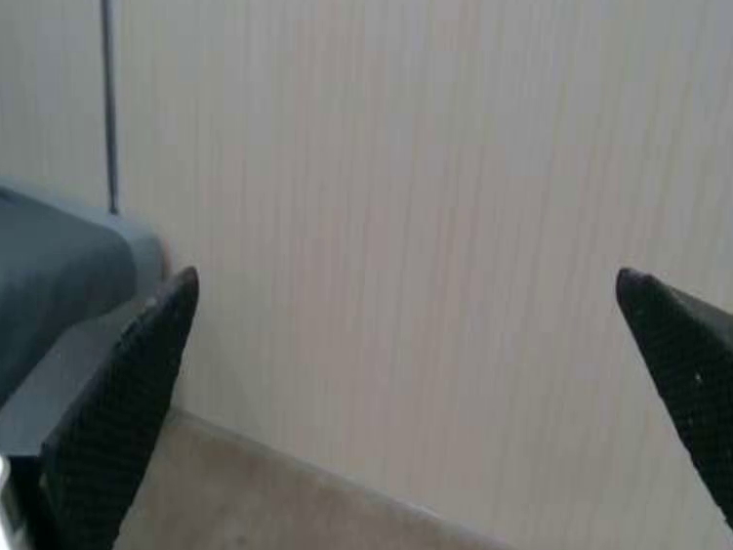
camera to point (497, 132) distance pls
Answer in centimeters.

Relative to the camera, point (497, 132) sits at a depth of 63.5 cm.

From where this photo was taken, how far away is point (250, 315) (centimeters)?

Point (250, 315) sits 85.9 cm from the camera.

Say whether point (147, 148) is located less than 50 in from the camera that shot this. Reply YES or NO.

YES

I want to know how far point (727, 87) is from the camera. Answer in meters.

The distance from the camera to point (727, 87) is 0.534 m.

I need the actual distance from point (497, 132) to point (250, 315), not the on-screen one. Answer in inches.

The distance of point (497, 132) from point (250, 315) is about 19.1 in.

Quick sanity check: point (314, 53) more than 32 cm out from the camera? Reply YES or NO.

YES

